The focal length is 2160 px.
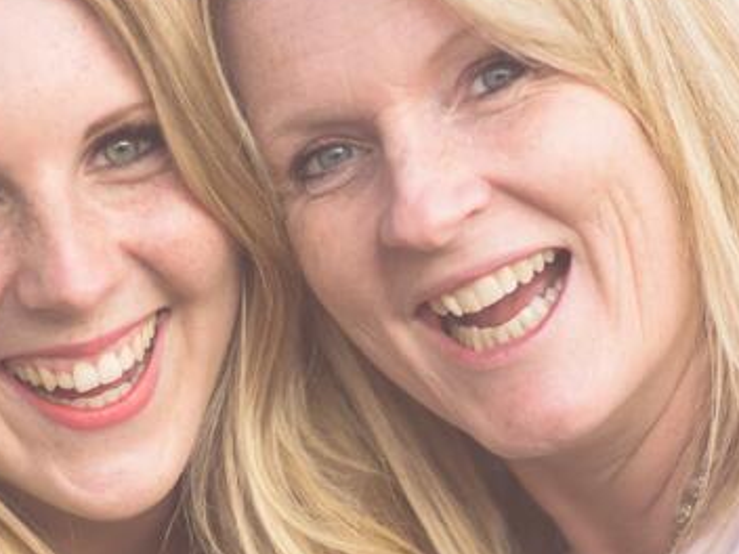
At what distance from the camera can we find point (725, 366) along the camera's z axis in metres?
2.66

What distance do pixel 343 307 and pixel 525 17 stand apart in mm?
469

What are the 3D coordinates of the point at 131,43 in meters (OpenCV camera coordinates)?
(-0.30, -0.30, 2.72)

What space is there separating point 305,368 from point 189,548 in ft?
1.18

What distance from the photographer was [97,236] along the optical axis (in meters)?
2.72

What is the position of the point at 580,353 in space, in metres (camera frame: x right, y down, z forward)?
(0.25, 0.09, 2.65)

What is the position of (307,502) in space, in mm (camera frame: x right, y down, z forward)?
(-86, 314, 3016)

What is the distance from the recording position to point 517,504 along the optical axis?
124 inches

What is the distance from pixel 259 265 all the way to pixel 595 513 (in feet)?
1.83

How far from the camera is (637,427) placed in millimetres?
2798

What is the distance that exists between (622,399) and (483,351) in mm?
178

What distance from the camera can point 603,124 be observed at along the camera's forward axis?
8.54ft

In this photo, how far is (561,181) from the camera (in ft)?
8.51

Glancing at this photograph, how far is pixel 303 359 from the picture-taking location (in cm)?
305

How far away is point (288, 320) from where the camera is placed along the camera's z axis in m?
2.97

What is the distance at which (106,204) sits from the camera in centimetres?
275

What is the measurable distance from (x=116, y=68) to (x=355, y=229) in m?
0.37

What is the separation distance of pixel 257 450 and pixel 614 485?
491 millimetres
